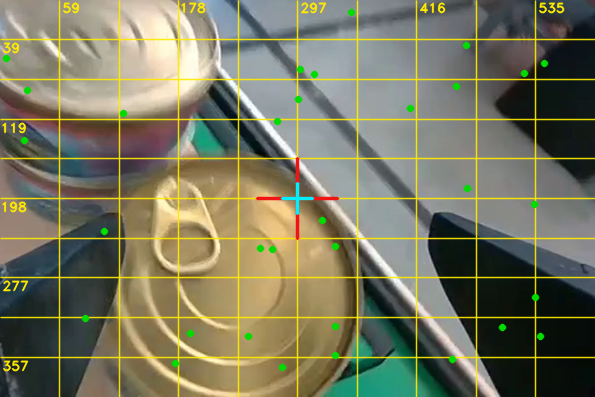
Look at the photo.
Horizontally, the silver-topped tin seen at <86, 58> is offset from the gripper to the left.
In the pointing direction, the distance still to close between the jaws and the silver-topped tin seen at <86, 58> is 5 cm.
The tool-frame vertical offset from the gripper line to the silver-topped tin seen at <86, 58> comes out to 4 cm up.
